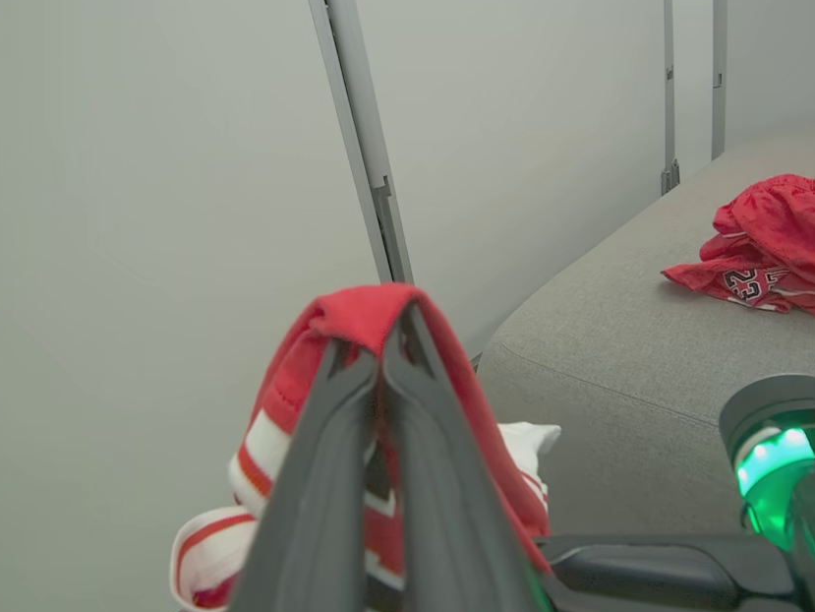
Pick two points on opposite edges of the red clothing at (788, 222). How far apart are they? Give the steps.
Actual span ≈ 12.7 cm
Edge pixels: (766, 308), (801, 176)
Span in pixels = sqrt((801 - 766)^2 + (308 - 176)^2) = 137 px
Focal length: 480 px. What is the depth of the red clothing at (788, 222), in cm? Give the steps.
Distance = focal length * actual span / span in pixels = 480 * 12.7 / 137 = 44.5 cm
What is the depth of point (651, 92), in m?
1.326
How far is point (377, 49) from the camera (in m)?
0.718
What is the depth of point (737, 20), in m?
1.199
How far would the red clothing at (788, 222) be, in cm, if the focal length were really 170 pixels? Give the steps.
Distance = focal length * actual span / span in pixels = 170 * 12.7 / 137 = 15.8 cm
